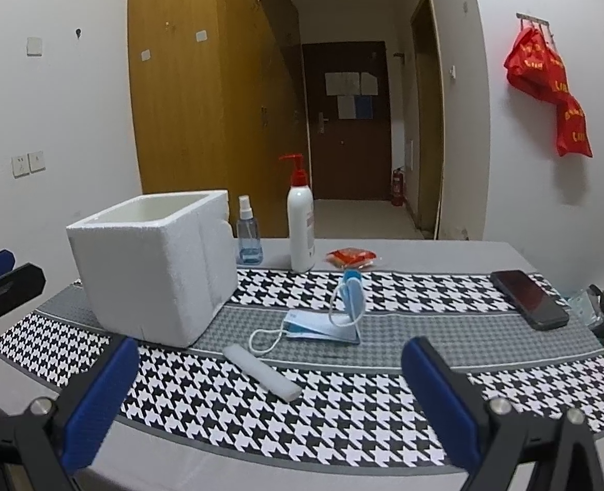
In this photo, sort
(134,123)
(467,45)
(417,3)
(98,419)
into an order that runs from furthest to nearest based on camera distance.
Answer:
(417,3) > (134,123) > (467,45) > (98,419)

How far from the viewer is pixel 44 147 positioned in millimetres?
967

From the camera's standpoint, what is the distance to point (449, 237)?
193.6 cm

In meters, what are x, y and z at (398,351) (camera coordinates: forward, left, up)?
(0.349, -0.116, -0.124)

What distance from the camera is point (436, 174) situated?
270.1 centimetres

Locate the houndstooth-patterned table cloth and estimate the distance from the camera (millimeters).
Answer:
(373,418), 262 millimeters

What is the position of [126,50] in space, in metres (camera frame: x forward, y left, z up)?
(1.364, 0.979, 1.140)

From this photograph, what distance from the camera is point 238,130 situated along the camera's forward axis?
1.663 metres

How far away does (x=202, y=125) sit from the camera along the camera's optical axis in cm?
150.1

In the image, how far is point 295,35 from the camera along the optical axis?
10.174ft

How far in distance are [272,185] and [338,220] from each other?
112.7 cm

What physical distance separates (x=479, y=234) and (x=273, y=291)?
130.1 centimetres

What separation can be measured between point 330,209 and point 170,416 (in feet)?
11.716

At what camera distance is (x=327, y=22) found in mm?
3284

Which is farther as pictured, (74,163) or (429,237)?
(429,237)

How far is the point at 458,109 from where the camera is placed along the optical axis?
62.14 inches

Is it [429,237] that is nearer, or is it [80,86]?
[80,86]

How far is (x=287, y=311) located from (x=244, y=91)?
165.1cm
